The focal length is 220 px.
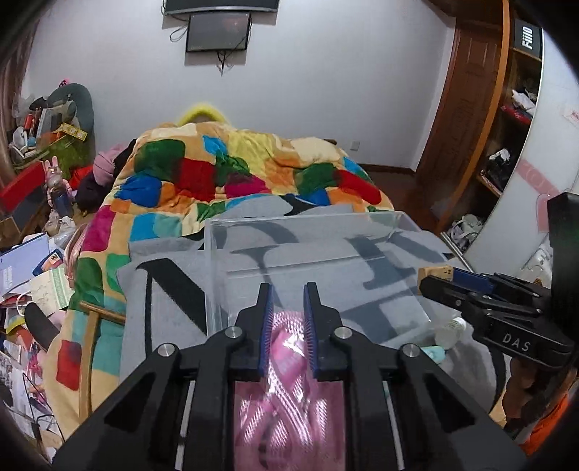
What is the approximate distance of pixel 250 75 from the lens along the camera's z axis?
1.229 metres

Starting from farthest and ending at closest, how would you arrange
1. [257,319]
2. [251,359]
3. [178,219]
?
1. [178,219]
2. [257,319]
3. [251,359]

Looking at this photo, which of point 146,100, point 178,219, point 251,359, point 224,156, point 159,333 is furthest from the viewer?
point 146,100

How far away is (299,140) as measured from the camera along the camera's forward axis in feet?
2.781

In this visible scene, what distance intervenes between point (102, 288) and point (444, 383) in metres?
0.485

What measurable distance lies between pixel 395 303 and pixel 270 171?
2.053 feet

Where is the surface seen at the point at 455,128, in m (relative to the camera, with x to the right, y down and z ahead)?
(1.569, -1.003, 1.495)

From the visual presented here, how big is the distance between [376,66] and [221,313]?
2018 millimetres

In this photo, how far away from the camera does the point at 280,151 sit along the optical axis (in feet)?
2.518

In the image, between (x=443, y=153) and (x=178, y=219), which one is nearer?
(x=178, y=219)

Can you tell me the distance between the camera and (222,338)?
7.3cm

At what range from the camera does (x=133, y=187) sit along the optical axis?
484mm

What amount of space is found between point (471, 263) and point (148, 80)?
2.452 meters

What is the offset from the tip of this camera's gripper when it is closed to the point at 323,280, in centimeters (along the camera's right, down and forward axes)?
(4.2, 2.2, 13.7)

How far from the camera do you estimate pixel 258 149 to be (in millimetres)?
754

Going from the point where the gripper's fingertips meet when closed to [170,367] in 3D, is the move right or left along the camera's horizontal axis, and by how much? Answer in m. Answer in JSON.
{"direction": "left", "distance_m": 0.039}

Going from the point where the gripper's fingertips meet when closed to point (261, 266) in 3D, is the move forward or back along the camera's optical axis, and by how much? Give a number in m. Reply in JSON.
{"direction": "forward", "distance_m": 0.140}

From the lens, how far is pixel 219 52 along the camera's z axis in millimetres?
1039

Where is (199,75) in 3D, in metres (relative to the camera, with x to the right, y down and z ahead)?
(-0.603, -1.058, 1.120)

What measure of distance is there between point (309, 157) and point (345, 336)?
2.526 ft

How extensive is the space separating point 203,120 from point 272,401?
1646 mm

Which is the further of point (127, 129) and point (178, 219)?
point (127, 129)

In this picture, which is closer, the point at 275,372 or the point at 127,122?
the point at 275,372

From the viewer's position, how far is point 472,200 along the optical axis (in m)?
1.161

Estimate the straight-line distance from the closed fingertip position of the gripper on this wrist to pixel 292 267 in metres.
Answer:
0.146

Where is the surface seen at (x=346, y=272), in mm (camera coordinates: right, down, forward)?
(74, 50, 282)

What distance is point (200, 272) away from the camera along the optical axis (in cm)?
25.0
